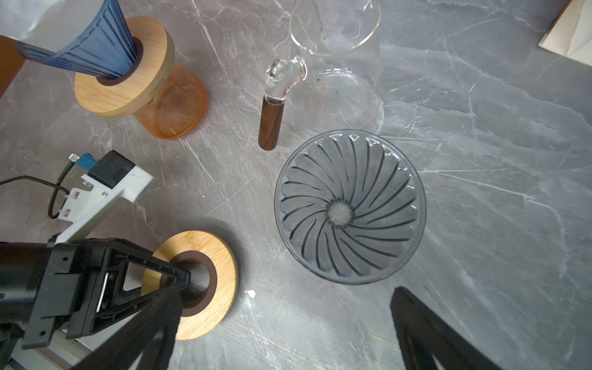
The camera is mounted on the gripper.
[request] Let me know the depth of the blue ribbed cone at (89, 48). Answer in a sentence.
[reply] Along the camera's viewing axis, the blue ribbed cone at (89, 48) is 17.5 centimeters out.
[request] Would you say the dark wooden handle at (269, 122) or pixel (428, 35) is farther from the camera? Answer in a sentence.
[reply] Of the dark wooden handle at (269, 122) and pixel (428, 35), the one farther from the camera is pixel (428, 35).
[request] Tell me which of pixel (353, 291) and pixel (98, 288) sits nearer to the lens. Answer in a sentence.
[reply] Measured from the camera, the closer of pixel (353, 291) and pixel (98, 288) is pixel (98, 288).
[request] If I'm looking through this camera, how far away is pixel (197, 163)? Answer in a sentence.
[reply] Pixel (197, 163) appears at a camera distance of 29.1 centimeters.
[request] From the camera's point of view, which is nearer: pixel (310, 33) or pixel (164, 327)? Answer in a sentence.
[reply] When pixel (310, 33) and pixel (164, 327) are compared by distance to the camera, the closer is pixel (164, 327).
